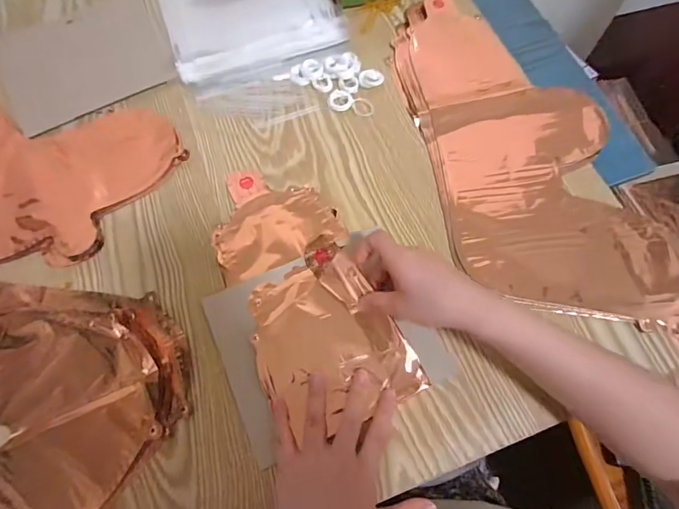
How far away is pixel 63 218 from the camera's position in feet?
1.454

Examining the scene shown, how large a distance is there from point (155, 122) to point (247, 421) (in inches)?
13.75

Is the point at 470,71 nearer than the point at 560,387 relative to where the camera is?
No

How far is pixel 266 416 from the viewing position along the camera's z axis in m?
0.371

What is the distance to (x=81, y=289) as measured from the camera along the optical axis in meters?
0.417

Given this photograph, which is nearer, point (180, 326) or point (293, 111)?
point (180, 326)

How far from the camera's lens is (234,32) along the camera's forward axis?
0.534 meters

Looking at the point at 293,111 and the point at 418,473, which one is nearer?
the point at 418,473

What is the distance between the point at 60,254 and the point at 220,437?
0.816ft

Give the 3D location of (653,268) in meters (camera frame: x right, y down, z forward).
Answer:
(0.312, 0.014, 0.417)

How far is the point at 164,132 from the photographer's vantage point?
0.483 meters

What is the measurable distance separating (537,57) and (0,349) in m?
0.667

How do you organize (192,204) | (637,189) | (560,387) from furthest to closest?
(637,189) → (192,204) → (560,387)

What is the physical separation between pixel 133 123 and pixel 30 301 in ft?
0.727

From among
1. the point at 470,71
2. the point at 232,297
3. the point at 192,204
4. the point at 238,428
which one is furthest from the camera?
the point at 470,71

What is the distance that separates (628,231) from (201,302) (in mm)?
441

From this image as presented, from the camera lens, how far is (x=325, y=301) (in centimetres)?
40.6

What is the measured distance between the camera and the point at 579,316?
1.312ft

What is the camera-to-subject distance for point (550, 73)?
0.519 metres

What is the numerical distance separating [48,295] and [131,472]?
19.1cm

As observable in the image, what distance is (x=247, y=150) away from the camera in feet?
1.565

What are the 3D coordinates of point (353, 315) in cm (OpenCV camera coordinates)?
(1.4, 5.8, 39.8)

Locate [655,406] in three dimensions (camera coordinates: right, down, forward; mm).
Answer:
(222, 107, 295)
